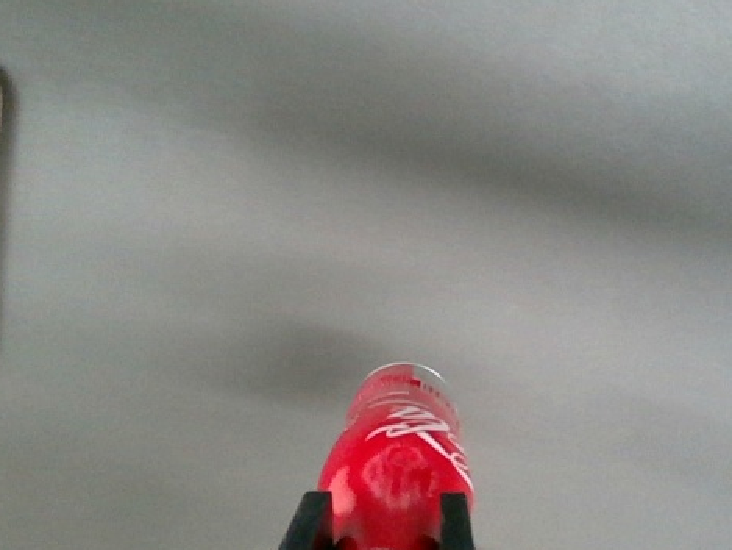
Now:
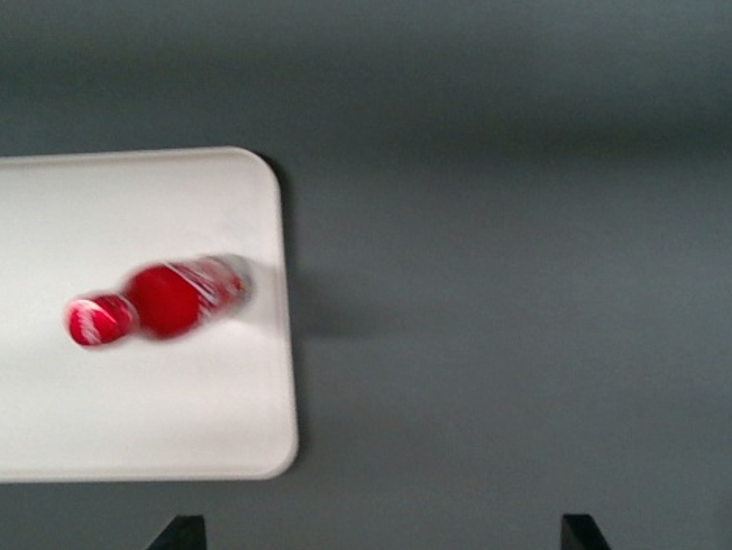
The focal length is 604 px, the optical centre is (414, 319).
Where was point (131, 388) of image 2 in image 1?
out of view
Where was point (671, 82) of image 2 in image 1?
[412, 106]
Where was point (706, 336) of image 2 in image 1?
[397, 360]
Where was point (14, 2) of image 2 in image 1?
out of view
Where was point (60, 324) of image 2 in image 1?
out of view
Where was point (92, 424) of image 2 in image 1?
out of view
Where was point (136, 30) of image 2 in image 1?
out of view
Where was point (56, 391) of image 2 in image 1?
out of view
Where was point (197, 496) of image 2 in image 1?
out of view
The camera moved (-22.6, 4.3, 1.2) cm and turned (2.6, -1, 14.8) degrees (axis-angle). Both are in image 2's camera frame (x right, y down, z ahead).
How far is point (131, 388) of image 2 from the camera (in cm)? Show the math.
Match in image 1: out of view, so can't triangulate
Depth ≈ 49.6 cm
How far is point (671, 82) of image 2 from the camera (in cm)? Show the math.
Match in image 1: (412, 106)
Lens distortion: small
Corrected for the turn = (412, 106) rotated by (-2.6, 1, -14.8) degrees = (372, 142)
Parallax in x = 372 − 671 = -299 px
Pixels from centre = 372 − 414 = -42 px
Depth = (focal length × move right − pixels from centre × move ahead) / parallax = (604 × (-22.6) − (-42) × 1.2) / (-299) = (-13650.4 − (-50.4)) / (-299) = -13600 / (-299) = 45.5 cm
